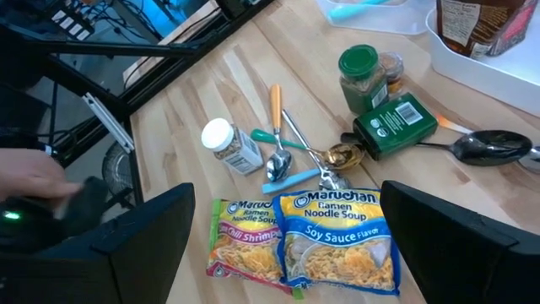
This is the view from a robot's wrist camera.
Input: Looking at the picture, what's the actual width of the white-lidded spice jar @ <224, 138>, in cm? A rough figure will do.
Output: 5cm.
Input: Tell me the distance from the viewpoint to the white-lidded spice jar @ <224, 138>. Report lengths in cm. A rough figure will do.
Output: 36cm.
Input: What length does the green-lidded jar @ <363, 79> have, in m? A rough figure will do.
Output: 0.08m.
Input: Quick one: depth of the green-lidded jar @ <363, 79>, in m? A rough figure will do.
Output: 0.31m.
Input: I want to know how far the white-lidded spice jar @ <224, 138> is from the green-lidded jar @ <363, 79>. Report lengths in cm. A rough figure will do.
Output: 18cm.
